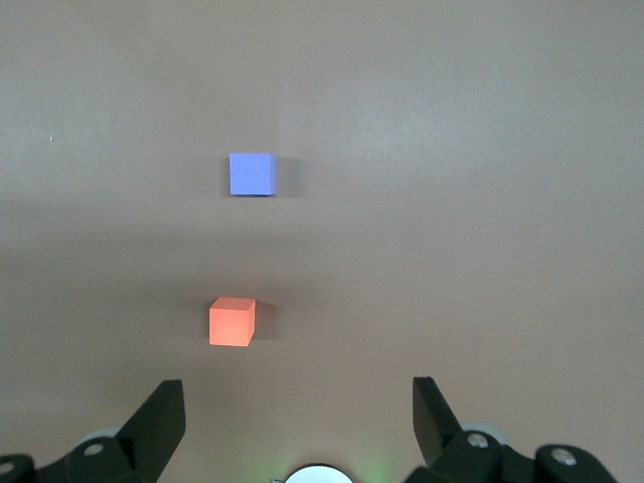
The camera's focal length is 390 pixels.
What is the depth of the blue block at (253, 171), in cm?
57.1
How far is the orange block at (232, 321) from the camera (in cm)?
64.7
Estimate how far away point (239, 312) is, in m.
0.61
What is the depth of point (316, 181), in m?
0.63
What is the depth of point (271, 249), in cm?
65.3
